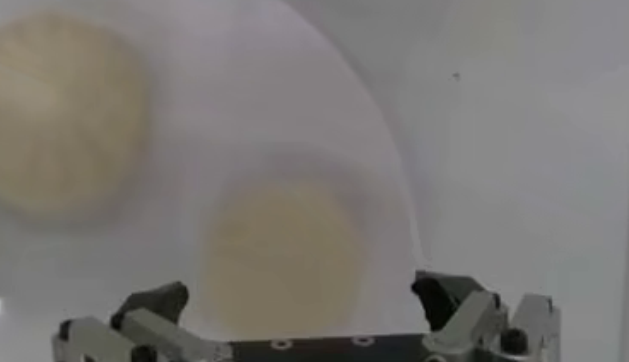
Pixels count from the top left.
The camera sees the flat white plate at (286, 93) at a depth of 28.4 centimetres.
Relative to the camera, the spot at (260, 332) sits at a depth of 28.5 centimetres.
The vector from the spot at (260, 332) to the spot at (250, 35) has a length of 14.8 centimetres.
